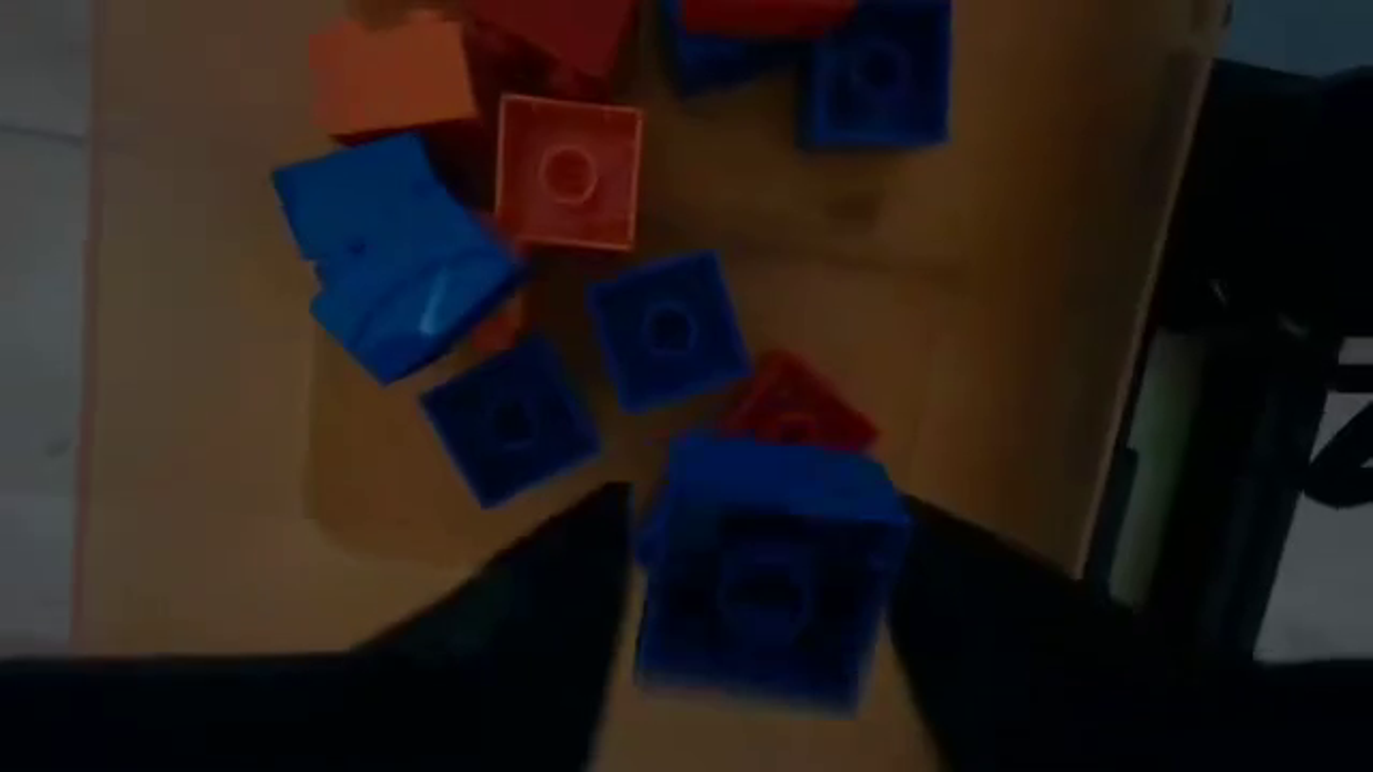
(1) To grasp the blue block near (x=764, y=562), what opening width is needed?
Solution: It's about 3.5 cm across.
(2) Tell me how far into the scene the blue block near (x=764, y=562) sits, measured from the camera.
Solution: Somewhere near 9.5 cm.
